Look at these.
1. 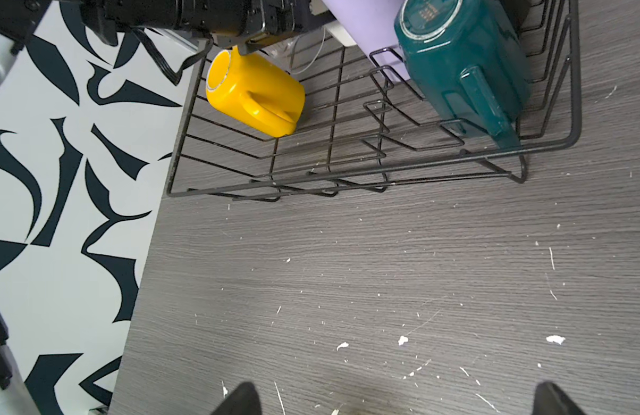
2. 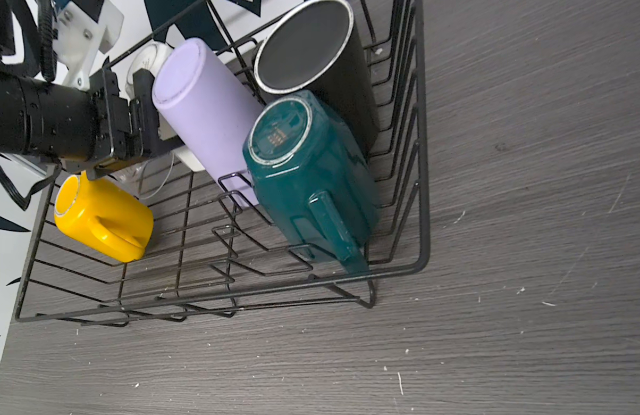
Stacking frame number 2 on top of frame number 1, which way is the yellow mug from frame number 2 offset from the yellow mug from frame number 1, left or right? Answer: left
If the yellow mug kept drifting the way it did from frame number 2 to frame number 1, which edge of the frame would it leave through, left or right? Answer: right
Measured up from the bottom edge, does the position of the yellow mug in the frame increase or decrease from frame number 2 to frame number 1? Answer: increase
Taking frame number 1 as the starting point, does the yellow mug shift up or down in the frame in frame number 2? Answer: down
